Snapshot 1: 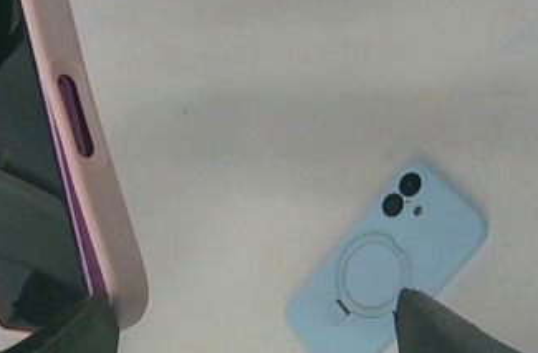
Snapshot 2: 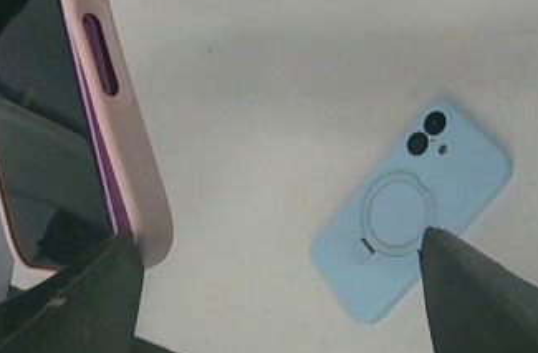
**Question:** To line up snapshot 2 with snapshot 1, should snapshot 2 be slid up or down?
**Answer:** Down

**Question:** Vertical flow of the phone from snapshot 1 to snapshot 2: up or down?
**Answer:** Up

